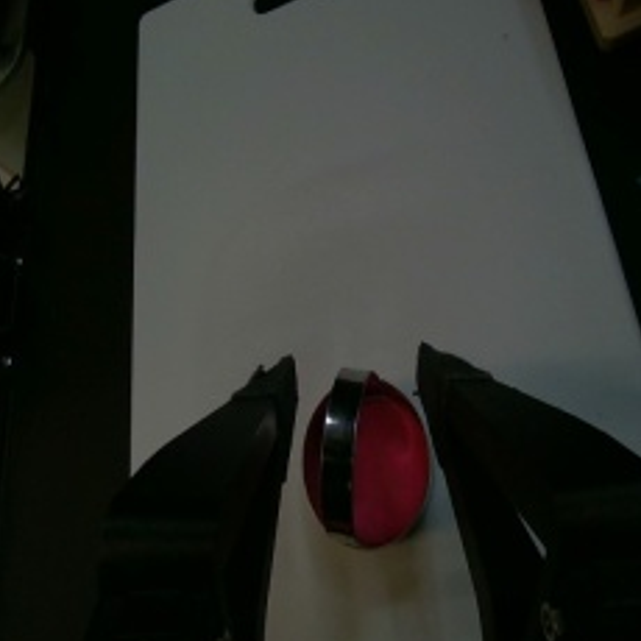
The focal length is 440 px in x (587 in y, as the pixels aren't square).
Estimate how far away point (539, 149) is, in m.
0.21
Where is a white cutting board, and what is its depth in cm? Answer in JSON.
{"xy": [360, 171], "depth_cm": 23.5}
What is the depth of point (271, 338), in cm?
22.9
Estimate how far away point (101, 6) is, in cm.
34.9
